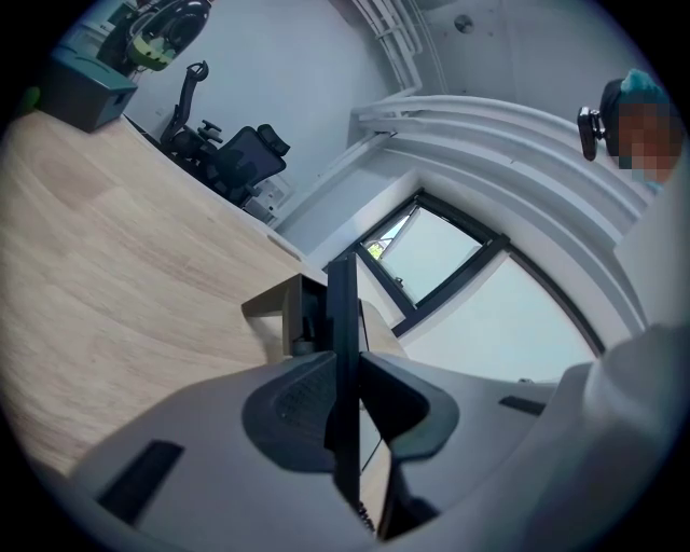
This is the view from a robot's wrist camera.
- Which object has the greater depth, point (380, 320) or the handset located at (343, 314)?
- When point (380, 320) and the handset located at (343, 314) are compared by camera distance, the farther is point (380, 320).
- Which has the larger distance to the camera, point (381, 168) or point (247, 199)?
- Between point (381, 168) and point (247, 199), the more distant from the lens is point (381, 168).
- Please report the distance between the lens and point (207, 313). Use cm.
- Along the camera's viewing axis, point (207, 313) is 12.3cm out.
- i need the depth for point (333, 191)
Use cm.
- The camera sees point (333, 191) at a depth of 175.9cm.
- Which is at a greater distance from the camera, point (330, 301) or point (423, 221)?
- Of the two, point (330, 301) and point (423, 221), the farther is point (423, 221).
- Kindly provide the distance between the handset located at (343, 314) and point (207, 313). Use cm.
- distance from the handset located at (343, 314) to point (207, 313) is roughly 12.9cm
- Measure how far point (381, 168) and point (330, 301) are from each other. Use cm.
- The Euclidean distance from point (381, 168) to point (330, 301) measures 182.0cm.
